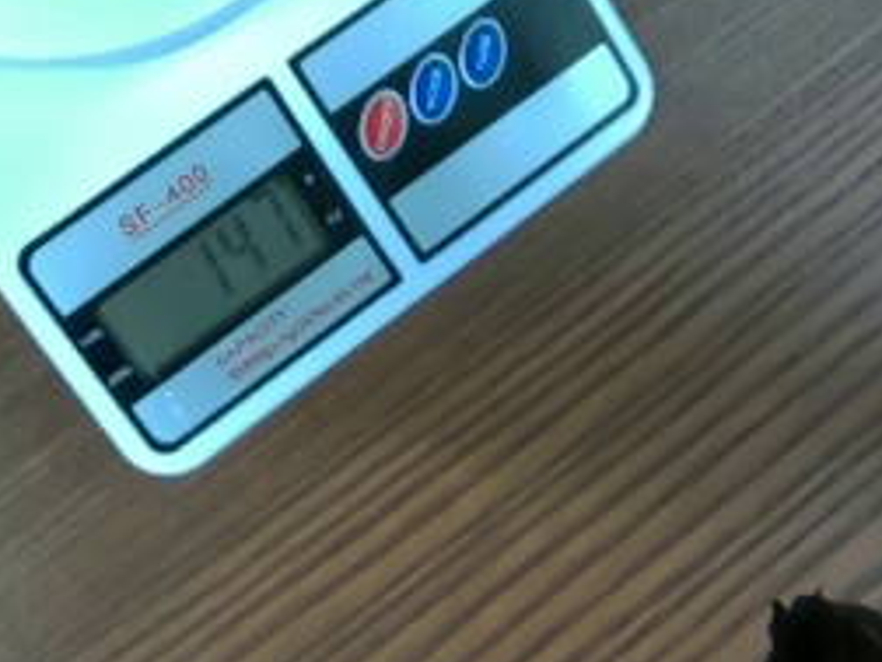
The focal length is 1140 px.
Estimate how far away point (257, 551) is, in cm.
26.9
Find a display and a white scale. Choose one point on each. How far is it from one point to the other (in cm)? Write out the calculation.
Display: pixel (260, 243), depth ≈ 25.3 cm
White scale: pixel (330, 99), depth ≈ 25.3 cm
Difference in the image plane ≈ 3.5 cm
Depth difference = 25.3 − 25.3 = 0.0 cm
Total distance = √(difference in the image plane² + depth difference²) = √(3.5² + 0.0²) = 3.5 cm
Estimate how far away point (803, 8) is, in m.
0.292
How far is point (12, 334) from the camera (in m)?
0.262
